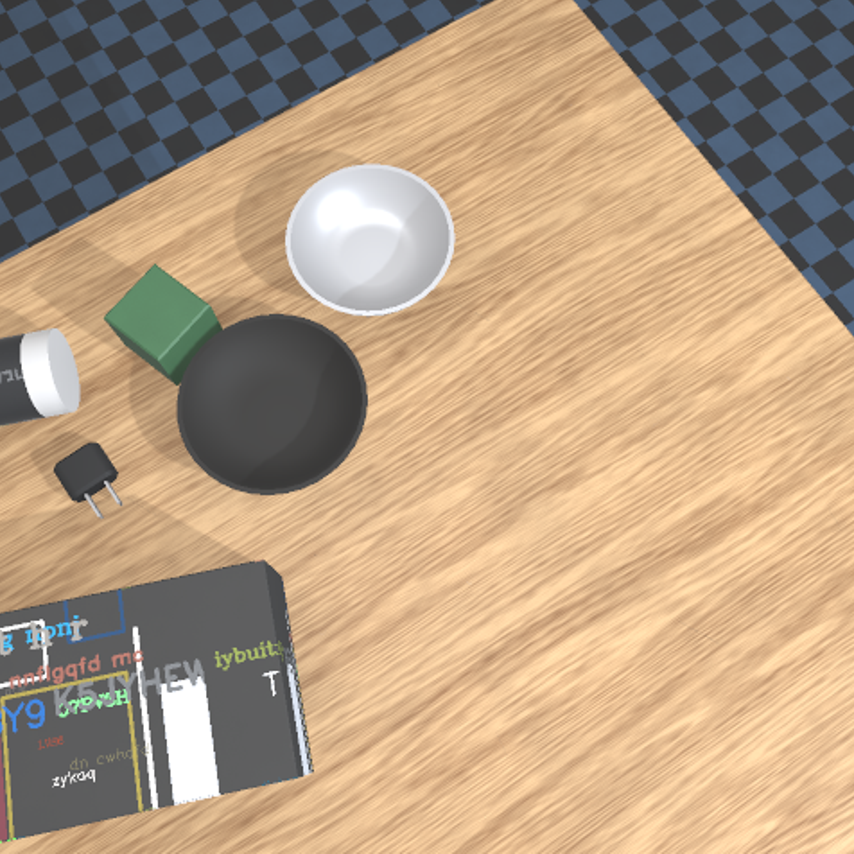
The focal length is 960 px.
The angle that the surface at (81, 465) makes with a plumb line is 90 degrees.
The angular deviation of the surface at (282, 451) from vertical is 89 degrees.
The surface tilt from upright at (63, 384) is 0 degrees.
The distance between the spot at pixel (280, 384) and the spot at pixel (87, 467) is 118 mm.
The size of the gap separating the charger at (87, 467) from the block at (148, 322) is 55 mm.
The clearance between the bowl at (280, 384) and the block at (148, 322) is 6 mm.
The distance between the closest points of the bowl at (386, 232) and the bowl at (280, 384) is 11 mm.
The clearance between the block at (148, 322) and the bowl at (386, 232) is 51 mm.
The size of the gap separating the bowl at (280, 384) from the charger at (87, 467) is 46 mm.
